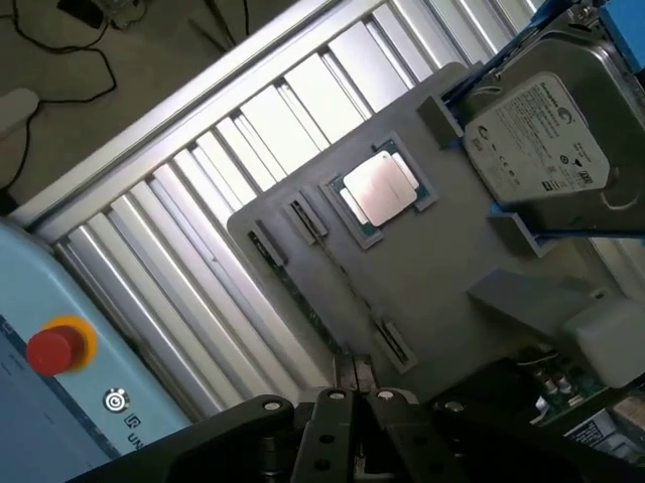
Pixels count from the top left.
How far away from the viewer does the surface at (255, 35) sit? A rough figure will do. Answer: It's roughly 11 in from the lens.
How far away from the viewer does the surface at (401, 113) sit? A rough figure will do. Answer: It's roughly 11 in from the lens.
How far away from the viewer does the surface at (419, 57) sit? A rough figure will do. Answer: It's roughly 11 in from the lens.
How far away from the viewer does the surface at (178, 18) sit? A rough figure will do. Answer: It's roughly 43 in from the lens.
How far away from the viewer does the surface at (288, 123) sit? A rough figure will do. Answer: It's roughly 11 in from the lens.
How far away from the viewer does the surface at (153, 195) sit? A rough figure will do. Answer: It's roughly 12 in from the lens.
